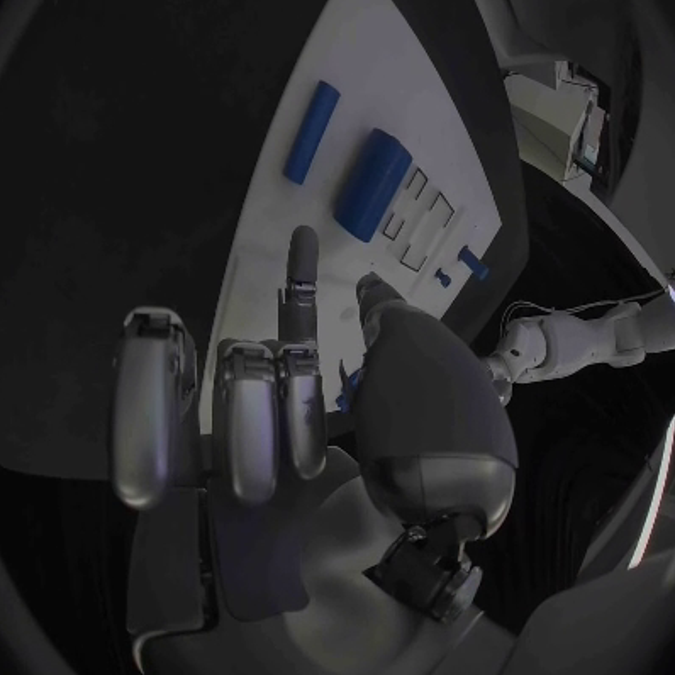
What is the Euclidean distance between pixel (285, 65) and pixel (436, 290) in centimetres? A rough figure will do. Write numbers in words. Thirty centimetres.
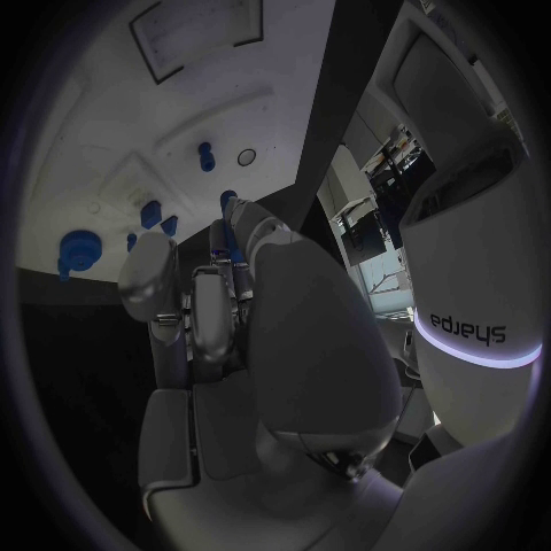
What is the Euclidean distance between pixel (378, 168) and pixel (296, 123) in centimetres? A rough figure will do. Write numbers in words. One hundred twenty-one centimetres.
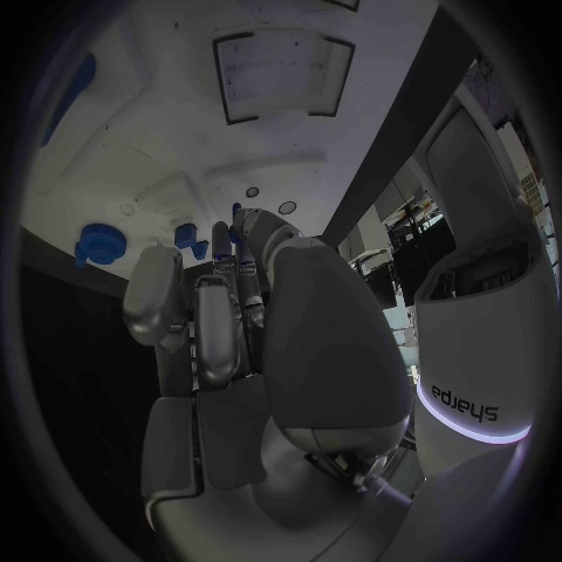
What is the Euclidean distance between pixel (369, 228) and pixel (371, 125) in centimetres? A rough figure will do. Write numbers in words. One hundred fifty-three centimetres.
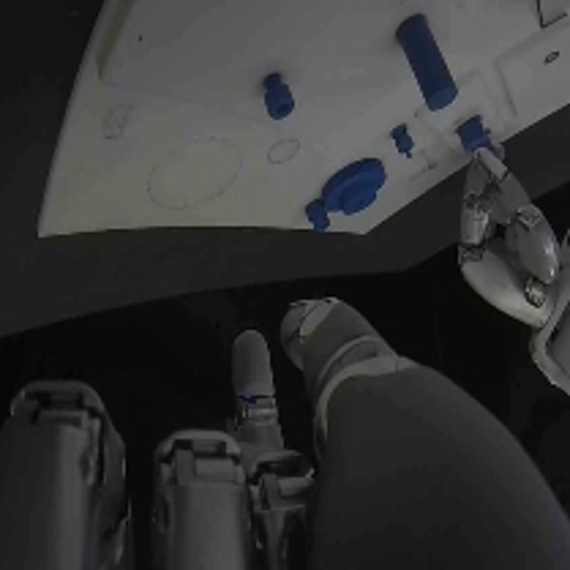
What is the Euclidean distance between pixel (257, 23) and pixel (298, 129) in centimetres? A rough figure will do. Write numbers in words. Nine centimetres.
